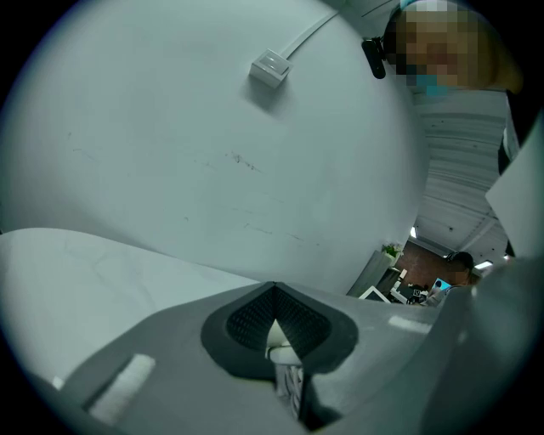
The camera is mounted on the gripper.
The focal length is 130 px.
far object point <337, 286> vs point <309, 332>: Point <337, 286>
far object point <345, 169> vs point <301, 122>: Point <345, 169>
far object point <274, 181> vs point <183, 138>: Point <274, 181>
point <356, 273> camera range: 689mm
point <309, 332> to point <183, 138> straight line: 364mm
